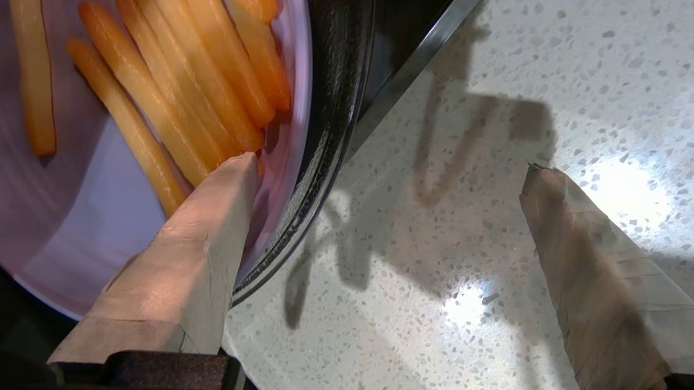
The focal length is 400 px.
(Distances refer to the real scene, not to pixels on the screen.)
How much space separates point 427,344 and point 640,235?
0.111 meters

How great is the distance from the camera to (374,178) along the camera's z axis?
19.6 centimetres

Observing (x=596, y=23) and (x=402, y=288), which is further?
(x=402, y=288)

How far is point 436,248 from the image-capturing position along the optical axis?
0.194 m

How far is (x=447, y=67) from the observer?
172mm

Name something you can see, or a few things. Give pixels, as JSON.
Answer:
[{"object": "dark glass turntable", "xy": [333, 125]}]

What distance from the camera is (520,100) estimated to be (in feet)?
0.542

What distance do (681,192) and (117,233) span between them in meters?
0.242

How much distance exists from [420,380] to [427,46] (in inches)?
6.68

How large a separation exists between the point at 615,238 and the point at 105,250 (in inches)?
7.85

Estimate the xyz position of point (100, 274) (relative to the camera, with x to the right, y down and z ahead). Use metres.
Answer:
(-0.110, 0.036, 0.179)

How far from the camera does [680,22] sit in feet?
0.461

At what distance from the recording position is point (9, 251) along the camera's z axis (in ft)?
0.583

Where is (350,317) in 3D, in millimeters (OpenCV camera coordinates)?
(2, 67, 221)

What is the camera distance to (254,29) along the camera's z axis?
138mm

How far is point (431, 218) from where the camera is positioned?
191 mm

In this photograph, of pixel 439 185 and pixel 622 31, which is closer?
pixel 622 31
